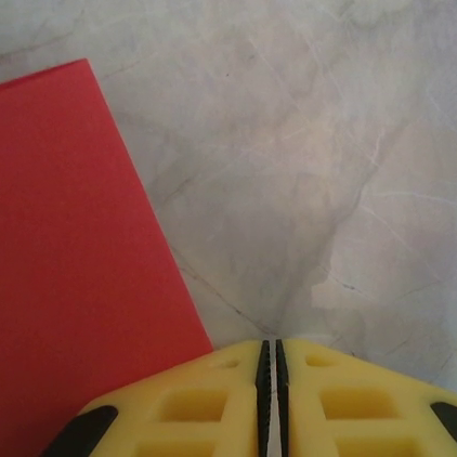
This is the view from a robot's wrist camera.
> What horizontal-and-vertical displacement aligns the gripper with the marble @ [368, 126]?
right 24 millimeters / up 43 millimeters
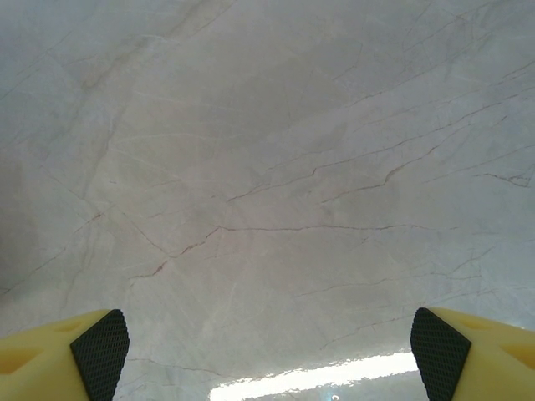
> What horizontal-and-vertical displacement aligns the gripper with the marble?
left 1 millimeter / up 7 millimeters
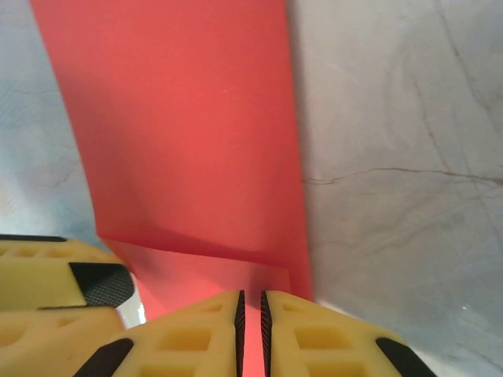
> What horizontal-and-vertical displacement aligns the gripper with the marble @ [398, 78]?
right 32 millimeters / up 65 millimeters
